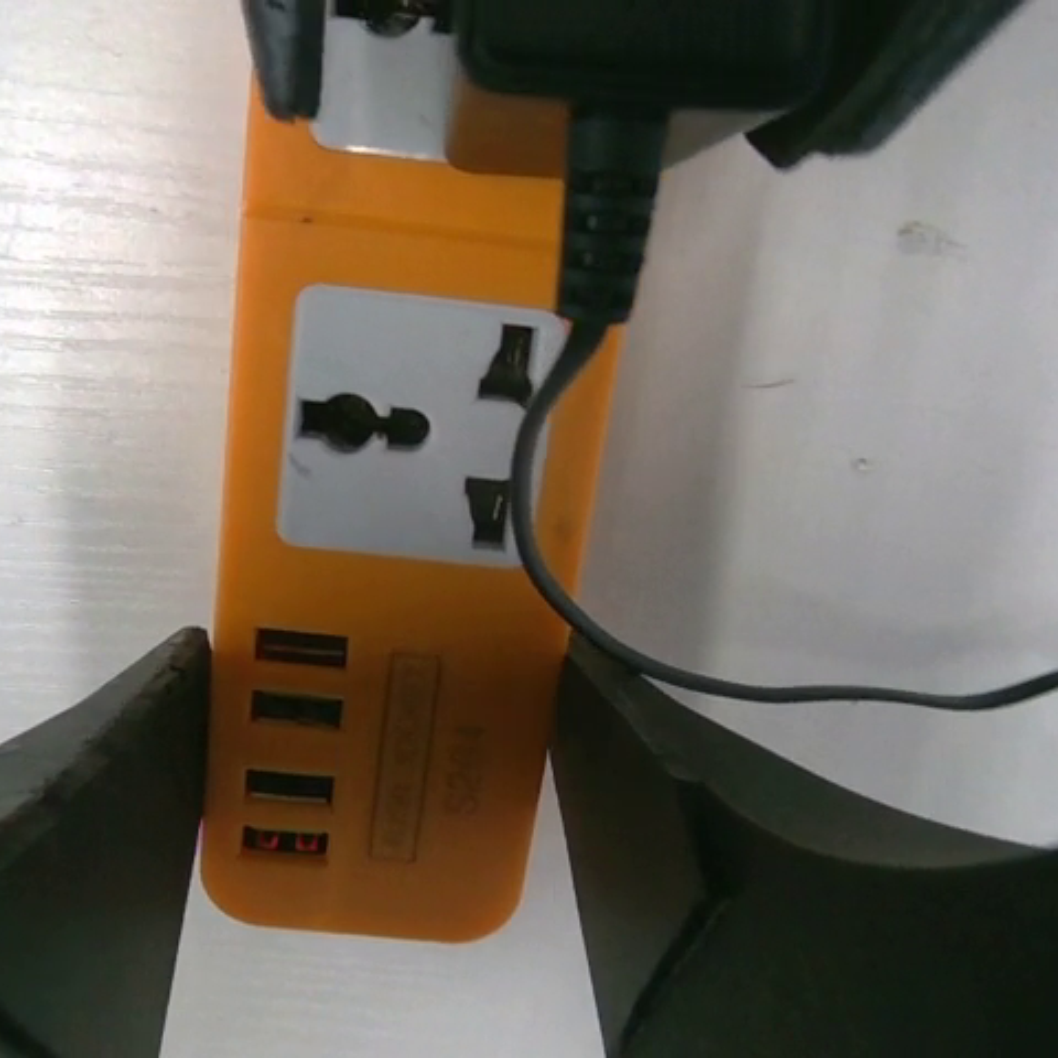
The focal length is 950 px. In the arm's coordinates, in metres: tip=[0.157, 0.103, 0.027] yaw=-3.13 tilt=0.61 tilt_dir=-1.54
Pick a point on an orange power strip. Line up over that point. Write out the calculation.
Orange power strip: pixel (391, 640)
Spot straight below the gripper: (382, 651)
Offset right in the image ~ 0.002 m
Offset up in the image ~ 0.010 m
Image right, in the arm's axes = (cos(yaw), sin(yaw)) = (cos(-3.13), sin(-3.13)) = (-1.000, -0.012)
Image up, in the arm's axes = (-sin(yaw), cos(yaw)) = (0.012, -1.000)
Move = offset right * image right + offset up * image up = 0.002 * (-1.000, -0.012) + 0.010 * (0.012, -1.000) = (-0.002, -0.010) m
Target = tip + move = (0.157, 0.103) + (-0.002, -0.010) = (0.155, 0.093) m
Distance to move = sqrt((-0.002)**2 + (-0.010)**2) = 0.010 m
Lined up already (within 0.02 m)? 0.010 < 0.02, so yes
